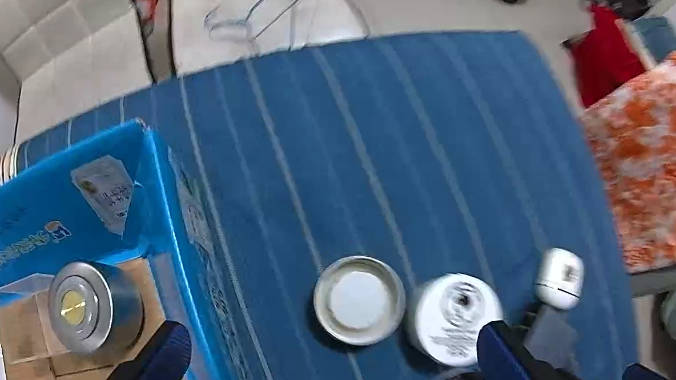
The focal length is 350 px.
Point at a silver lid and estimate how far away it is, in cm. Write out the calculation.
Pixel: (358, 307)
Endpoints: (313, 301), (405, 301)
Size in pixels = 405 - 313 = 92 px
Real size: about 6.6 cm
Depth = focal length * real size / size in pixels = 350 * 6.6 / 92 = 25.1 cm
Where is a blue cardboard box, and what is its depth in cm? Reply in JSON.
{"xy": [193, 267], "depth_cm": 16.5}
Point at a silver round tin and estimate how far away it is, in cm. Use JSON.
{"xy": [93, 307], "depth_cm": 19.0}
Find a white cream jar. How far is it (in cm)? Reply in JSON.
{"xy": [455, 316], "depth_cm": 23.1}
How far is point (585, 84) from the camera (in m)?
1.165
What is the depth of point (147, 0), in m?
1.018
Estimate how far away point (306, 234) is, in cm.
27.0
